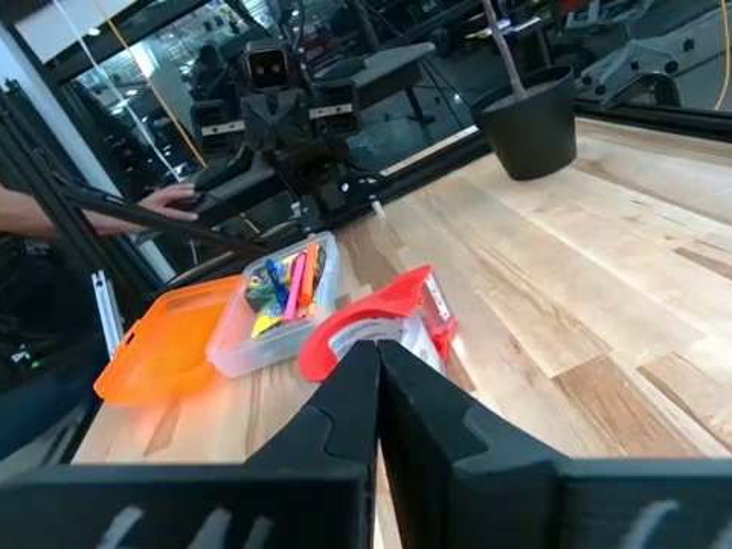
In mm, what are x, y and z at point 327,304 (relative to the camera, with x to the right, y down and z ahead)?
(-42, 31, 519)

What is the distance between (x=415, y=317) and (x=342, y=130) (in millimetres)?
305

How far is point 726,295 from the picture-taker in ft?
1.085

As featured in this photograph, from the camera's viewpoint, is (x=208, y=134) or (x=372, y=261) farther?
(x=372, y=261)

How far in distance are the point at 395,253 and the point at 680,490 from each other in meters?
0.565

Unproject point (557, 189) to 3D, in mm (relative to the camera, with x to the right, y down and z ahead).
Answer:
(210, -94, 563)

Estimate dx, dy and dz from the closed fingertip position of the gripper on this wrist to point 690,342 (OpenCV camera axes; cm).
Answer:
(19.2, 2.3, 20.1)

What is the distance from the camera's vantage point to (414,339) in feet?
1.214

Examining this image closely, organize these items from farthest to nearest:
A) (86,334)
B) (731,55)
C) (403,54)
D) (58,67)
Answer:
(58,67) → (731,55) → (403,54) → (86,334)

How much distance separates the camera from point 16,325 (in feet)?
2.592

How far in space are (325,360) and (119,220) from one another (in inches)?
20.86

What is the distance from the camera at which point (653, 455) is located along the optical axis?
0.258 meters

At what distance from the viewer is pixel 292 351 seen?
1.615 ft

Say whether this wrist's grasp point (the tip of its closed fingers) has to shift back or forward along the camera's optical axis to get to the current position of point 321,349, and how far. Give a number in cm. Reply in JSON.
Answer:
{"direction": "forward", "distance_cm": 27.5}

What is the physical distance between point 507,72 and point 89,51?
3.878m

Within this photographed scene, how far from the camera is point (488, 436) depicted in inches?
2.57

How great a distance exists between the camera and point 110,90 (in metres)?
3.596

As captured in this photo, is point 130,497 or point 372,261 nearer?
point 130,497

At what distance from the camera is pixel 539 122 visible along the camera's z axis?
1.842ft

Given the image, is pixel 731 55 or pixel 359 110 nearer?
pixel 359 110

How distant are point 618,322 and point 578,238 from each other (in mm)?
131

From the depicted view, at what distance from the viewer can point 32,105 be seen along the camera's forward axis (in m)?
3.167

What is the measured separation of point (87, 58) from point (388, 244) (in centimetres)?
385.3

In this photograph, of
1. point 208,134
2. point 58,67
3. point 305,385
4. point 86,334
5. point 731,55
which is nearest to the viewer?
point 305,385

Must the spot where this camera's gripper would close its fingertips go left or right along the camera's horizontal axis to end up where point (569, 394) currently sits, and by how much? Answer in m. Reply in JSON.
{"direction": "right", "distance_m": 0.121}

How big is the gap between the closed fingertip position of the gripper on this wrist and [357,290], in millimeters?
449

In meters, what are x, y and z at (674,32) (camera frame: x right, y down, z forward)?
(1.972, -1.553, 3.291)
